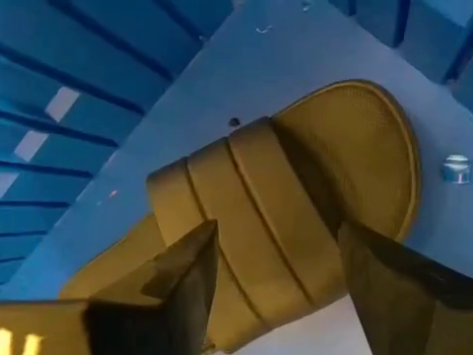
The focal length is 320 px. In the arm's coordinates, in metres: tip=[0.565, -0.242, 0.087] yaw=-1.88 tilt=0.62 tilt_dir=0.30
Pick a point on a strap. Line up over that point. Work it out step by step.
Strap: at (256, 227)
Spot straight below the gripper: (304, 231)
Error right in the image ≈ -0.021 m
Error up in the image ≈ 0.002 m
Image right, in the arm's axes = (cos(yaw), sin(yaw)) = (cos(-1.88), sin(-1.88)) = (-0.304, -0.953)
Image up, in the arm's axes = (-sin(yaw), cos(yaw)) = (0.953, -0.304)
Move = error right × image right + error up × image up = -0.021 × (-0.304, -0.953) + 0.002 × (0.953, -0.304) = (0.008, 0.019) m
New position = tip + move = (0.565, -0.242) + (0.008, 0.019) = (0.573, -0.223) m
Length of the move = √(0.008² + 0.019²) = 0.021 m
Already lined up (within 0.02 m)? 0.021 ≥ 0.02, so no
